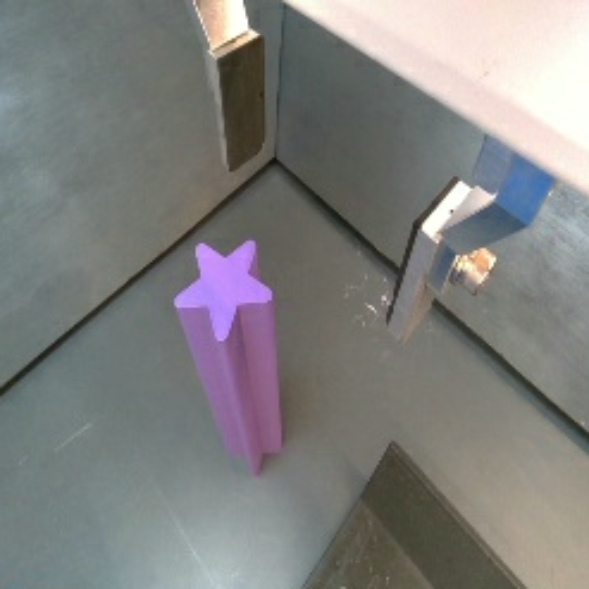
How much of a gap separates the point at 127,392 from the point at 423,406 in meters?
0.243

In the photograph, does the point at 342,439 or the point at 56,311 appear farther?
the point at 56,311

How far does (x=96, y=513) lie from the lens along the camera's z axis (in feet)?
0.871

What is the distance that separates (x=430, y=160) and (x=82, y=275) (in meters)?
0.323

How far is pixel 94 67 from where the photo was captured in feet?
1.077

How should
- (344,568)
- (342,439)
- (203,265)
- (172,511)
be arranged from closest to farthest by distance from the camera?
(203,265) < (344,568) < (172,511) < (342,439)

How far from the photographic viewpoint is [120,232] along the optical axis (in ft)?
1.137

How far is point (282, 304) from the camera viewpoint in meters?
0.348

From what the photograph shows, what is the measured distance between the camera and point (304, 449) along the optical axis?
11.27 inches

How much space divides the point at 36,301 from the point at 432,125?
1.194 ft

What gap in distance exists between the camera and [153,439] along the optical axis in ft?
0.951

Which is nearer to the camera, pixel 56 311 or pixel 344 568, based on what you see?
pixel 344 568

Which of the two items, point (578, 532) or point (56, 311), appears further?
point (56, 311)

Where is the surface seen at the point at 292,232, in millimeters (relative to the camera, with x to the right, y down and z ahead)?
(-2, -48, 388)

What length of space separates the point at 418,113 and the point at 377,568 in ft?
0.930

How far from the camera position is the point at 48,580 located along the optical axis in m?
0.247

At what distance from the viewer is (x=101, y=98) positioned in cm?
33.2

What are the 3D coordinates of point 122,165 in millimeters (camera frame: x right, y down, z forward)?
(-160, -90, 345)

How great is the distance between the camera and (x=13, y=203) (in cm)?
30.1

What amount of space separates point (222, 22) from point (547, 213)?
0.279 meters

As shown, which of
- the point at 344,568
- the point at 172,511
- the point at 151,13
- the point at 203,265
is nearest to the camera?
the point at 203,265

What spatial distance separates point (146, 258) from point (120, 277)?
1.09 inches

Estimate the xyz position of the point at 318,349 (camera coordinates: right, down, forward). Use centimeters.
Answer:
(2.1, 3.6, 32.6)
